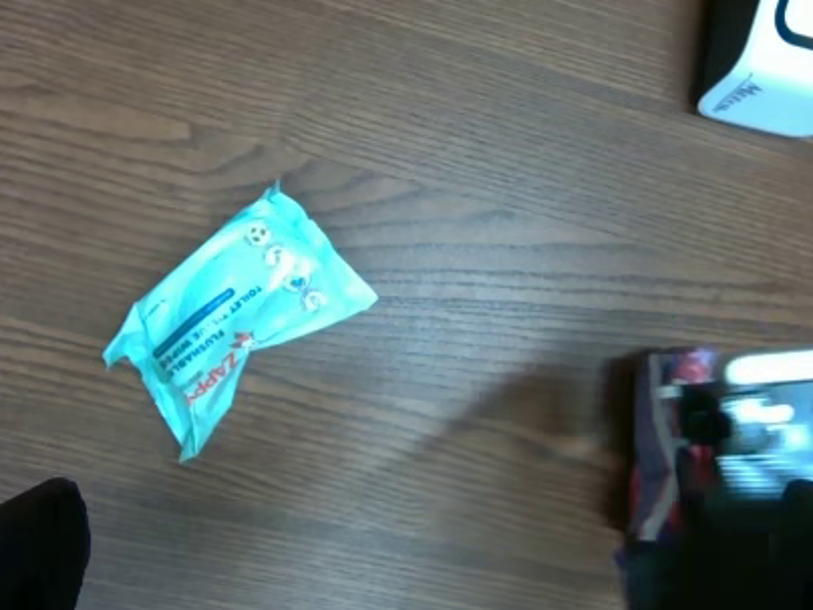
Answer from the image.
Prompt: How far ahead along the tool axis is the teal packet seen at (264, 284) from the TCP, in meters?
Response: Around 0.224m to go.

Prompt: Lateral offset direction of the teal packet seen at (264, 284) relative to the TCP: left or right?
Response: I'd say left.

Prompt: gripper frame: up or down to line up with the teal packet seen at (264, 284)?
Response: Move the gripper down.

